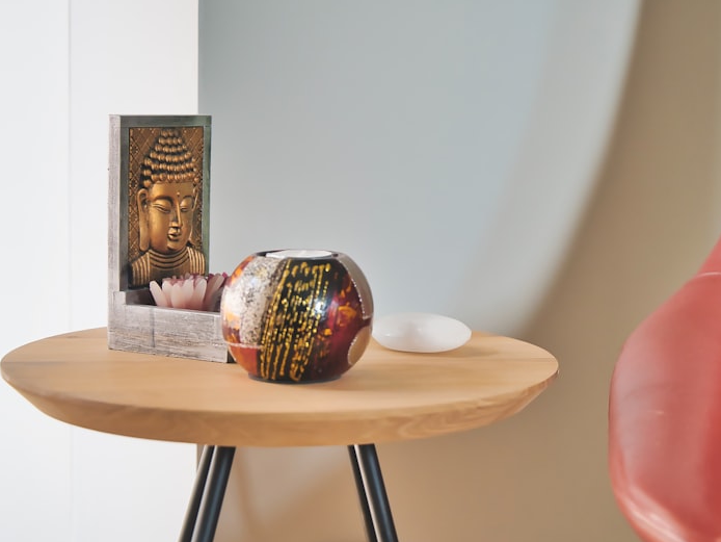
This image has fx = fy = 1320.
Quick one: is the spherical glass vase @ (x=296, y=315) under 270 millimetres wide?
Yep
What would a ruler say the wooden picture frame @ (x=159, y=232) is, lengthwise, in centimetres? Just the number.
21.8
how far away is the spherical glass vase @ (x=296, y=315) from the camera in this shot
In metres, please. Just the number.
1.099
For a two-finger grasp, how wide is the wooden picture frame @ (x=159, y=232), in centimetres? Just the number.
9.1
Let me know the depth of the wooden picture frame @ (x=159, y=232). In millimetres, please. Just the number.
1241
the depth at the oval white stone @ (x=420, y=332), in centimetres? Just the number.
123.8
